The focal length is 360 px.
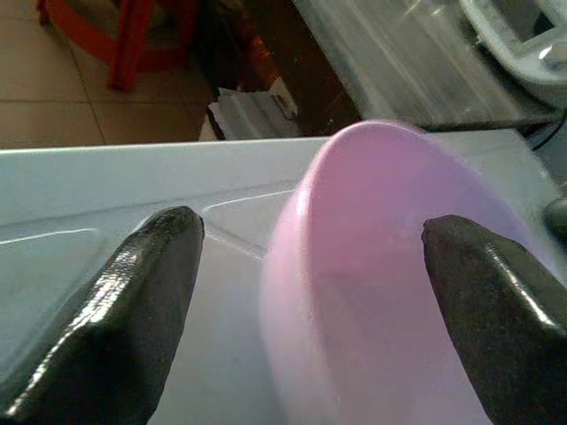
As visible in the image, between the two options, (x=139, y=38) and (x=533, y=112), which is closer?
(x=533, y=112)

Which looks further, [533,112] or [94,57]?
[94,57]

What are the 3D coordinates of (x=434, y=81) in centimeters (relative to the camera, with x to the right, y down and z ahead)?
(14.0, -11.6, 32.8)

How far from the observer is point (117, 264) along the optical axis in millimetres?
66

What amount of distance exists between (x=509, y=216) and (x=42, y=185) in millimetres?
184

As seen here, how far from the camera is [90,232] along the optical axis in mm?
109

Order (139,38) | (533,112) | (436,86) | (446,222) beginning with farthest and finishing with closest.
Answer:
(139,38) > (533,112) > (436,86) > (446,222)

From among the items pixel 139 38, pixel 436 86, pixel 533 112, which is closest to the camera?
pixel 436 86

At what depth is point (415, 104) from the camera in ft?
0.927

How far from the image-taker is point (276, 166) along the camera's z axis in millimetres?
166

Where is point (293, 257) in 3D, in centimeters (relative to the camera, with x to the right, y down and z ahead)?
(0.3, 1.2, 8.5)

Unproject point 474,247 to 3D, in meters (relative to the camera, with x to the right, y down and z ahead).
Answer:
(0.041, 0.009, 0.076)

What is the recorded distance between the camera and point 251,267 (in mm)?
133

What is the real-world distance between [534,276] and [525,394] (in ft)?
0.066

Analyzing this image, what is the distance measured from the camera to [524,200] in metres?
0.341

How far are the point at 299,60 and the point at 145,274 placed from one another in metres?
0.319

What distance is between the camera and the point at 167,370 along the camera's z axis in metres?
0.077

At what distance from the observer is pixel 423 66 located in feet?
1.083

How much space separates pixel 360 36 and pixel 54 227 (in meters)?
0.265

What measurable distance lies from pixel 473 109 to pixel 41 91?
0.946 m

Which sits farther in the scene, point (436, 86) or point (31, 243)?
point (436, 86)

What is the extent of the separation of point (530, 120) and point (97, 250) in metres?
0.517

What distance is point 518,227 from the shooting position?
0.528 ft
